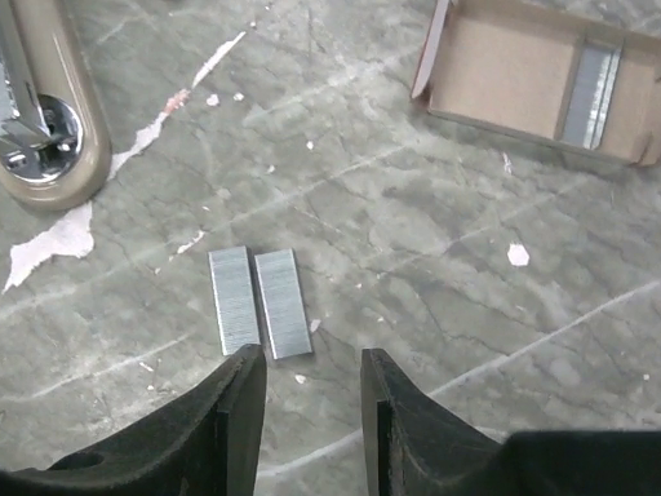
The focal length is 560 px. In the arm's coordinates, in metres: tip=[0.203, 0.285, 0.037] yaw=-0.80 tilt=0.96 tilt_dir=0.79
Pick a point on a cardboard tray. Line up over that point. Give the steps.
Cardboard tray: at (538, 74)
Going straight down, the gripper lands at: (320, 358)
Offset right in the picture: about 0.071 m
Offset up in the picture: about 0.092 m
Picture right, in the arm's axes = (cos(yaw), sin(yaw)) = (cos(-0.80), sin(-0.80)) = (0.697, -0.717)
Picture up, in the arm's axes = (-sin(yaw), cos(yaw)) = (0.717, 0.697)
Move = offset right * picture right + offset up * picture up = 0.071 * (0.697, -0.717) + 0.092 * (0.717, 0.697) = (0.115, 0.013) m
Target = tip + move = (0.203, 0.285) + (0.115, 0.013) = (0.318, 0.298) m
Distance to move = sqrt(0.115^2 + 0.013^2) = 0.116 m
Lined up before the move (within 0.02 m)? 0.116 >= 0.02, so no
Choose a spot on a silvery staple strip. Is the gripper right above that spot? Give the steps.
Silvery staple strip: at (276, 268)
Going straight down, the gripper lands at: (320, 358)
Offset right in the picture: about -0.014 m
Offset up in the picture: about 0.029 m
Picture right, in the arm's axes = (cos(yaw), sin(yaw)) = (cos(-0.80), sin(-0.80)) = (0.697, -0.717)
Picture up, in the arm's axes = (-sin(yaw), cos(yaw)) = (0.717, 0.697)
Move = offset right * picture right + offset up * picture up = -0.014 * (0.697, -0.717) + 0.029 * (0.717, 0.697) = (0.011, 0.030) m
Target = tip + move = (0.203, 0.285) + (0.011, 0.030) = (0.214, 0.315) m
Distance to move = sqrt(0.011^2 + 0.030^2) = 0.032 m
Lined up (within 0.02 m)? 0.032 >= 0.02, so no
